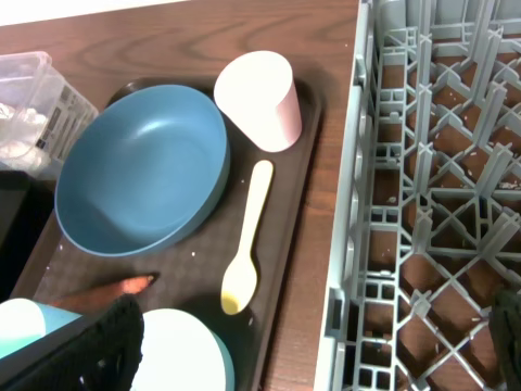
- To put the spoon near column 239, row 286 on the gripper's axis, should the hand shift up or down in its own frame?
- Down.
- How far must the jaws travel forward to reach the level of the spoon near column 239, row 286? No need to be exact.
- Around 19 cm.
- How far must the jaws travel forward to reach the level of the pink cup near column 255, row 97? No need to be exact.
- Around 27 cm.
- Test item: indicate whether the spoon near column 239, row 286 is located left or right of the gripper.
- Left.
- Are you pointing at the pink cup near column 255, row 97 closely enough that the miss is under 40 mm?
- No.
